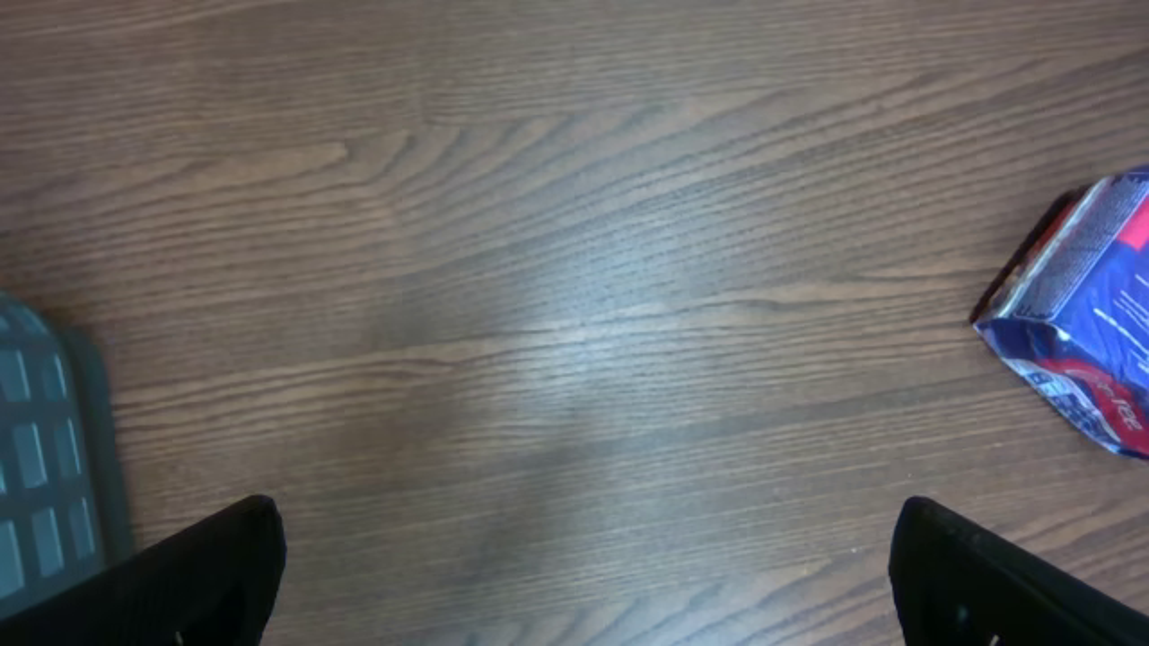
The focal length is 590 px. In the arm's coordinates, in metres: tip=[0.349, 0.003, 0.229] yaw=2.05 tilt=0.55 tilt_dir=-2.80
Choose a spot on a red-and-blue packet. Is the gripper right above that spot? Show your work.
Red-and-blue packet: pixel (1060, 320)
Where the gripper would land: (541, 420)
Gap right in the image ≈ 0.271 m
Gap up in the image ≈ 0.057 m
Image right, in the arm's axes = (cos(yaw), sin(yaw)) = (cos(2.05), sin(2.05)) = (-0.461, 0.887)
Image up, in the arm's axes = (-sin(yaw), cos(yaw)) = (-0.887, -0.461)
Move = gap right * image right + gap up * image up = 0.271 * (-0.461, 0.887) + 0.057 * (-0.887, -0.461) = (-0.175, 0.214) m
New position = tip + move = (0.349, 0.003) + (-0.175, 0.214) = (0.174, 0.217) m
Length of the move = sqrt((-0.175)^2 + 0.214^2) = 0.276 m
Lined up (within 0.02 m)? 0.276 >= 0.02, so no
